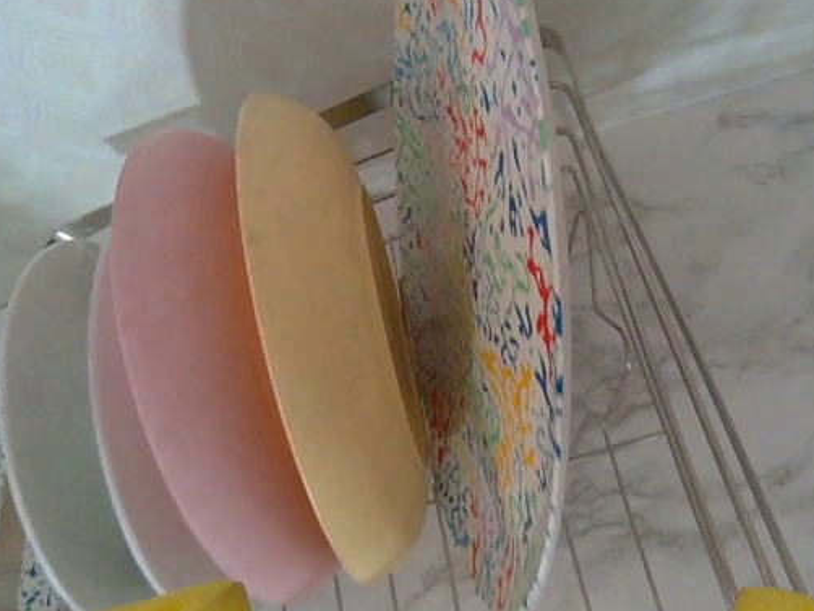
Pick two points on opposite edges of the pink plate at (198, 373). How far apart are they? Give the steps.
True size ~ 16.2 cm
Edges: (149, 140), (266, 601)
Size in the image = sqrt((266 - 149)**2 + (601 - 140)**2) = 476 px
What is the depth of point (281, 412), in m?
0.174
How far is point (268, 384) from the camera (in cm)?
18.9
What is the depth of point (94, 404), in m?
0.207
